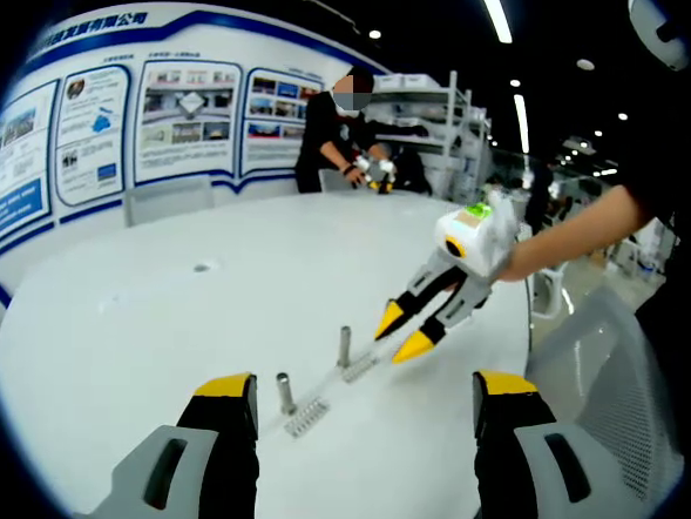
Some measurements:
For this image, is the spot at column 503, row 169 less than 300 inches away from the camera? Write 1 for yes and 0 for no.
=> 1
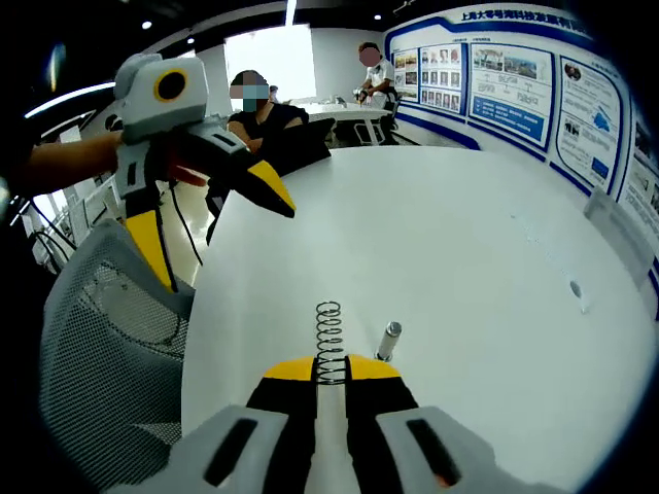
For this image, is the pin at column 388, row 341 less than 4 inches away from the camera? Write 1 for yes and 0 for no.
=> 0
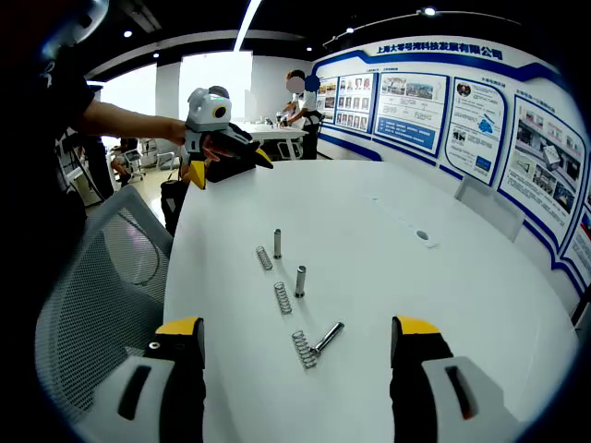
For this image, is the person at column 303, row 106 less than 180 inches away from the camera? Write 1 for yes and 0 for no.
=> 1
